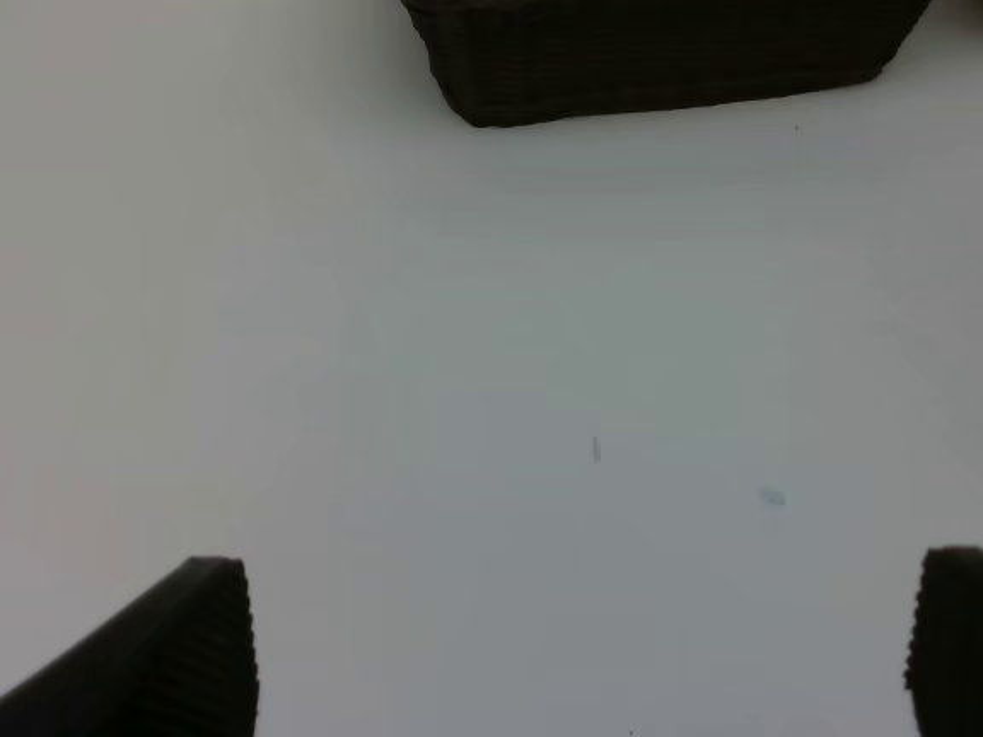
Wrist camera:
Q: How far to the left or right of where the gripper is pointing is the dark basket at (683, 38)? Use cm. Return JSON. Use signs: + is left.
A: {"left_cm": -6.1}
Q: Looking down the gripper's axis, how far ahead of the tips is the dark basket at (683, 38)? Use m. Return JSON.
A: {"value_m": 0.418}
